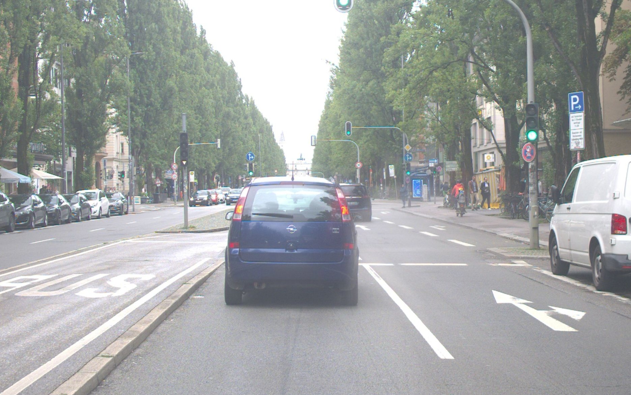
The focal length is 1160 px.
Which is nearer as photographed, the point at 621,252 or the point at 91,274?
the point at 621,252

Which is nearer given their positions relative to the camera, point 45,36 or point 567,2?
point 567,2

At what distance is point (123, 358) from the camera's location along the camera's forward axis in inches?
370

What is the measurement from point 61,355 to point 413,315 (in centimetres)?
518

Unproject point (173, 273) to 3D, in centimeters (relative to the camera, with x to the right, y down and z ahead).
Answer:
(-231, 124, 1889)

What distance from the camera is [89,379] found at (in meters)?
8.43

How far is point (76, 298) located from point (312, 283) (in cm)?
307

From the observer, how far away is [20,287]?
53.0 feet

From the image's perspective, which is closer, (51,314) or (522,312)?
(51,314)

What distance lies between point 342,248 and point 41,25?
2238 inches

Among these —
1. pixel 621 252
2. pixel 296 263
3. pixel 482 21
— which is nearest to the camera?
pixel 296 263

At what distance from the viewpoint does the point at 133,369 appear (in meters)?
9.46

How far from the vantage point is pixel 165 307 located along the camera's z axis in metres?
13.3

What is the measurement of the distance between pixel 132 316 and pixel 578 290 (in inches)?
294

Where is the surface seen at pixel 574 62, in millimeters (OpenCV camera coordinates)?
(8700, -4503, 38899)

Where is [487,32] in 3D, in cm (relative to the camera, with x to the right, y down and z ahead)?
(802, -761, 5387)

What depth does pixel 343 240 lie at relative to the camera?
1371 cm

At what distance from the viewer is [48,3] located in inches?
2646

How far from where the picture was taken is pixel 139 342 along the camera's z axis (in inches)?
407

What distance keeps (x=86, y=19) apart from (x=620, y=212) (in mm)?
57529

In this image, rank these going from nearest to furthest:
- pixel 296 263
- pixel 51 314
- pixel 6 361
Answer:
pixel 6 361
pixel 51 314
pixel 296 263

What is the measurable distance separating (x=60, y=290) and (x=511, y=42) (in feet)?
110

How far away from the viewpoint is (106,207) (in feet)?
206
